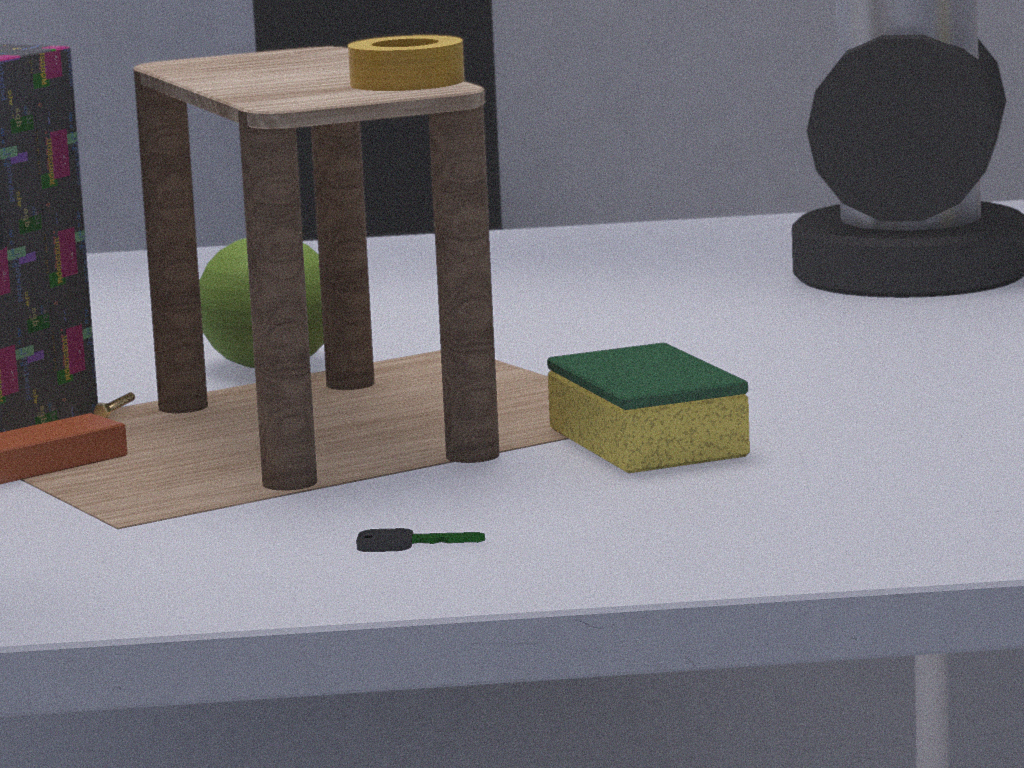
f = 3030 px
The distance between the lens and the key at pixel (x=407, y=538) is 4 ft.
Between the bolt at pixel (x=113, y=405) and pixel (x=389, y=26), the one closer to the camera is the bolt at pixel (x=113, y=405).
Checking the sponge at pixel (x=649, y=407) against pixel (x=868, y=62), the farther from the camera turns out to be pixel (x=868, y=62).
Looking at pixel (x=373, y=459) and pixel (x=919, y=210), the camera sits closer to pixel (x=373, y=459).
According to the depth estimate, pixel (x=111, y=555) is 4 ft from the camera.
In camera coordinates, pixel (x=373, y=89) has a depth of 5 ft.
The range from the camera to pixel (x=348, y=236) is 5 ft.
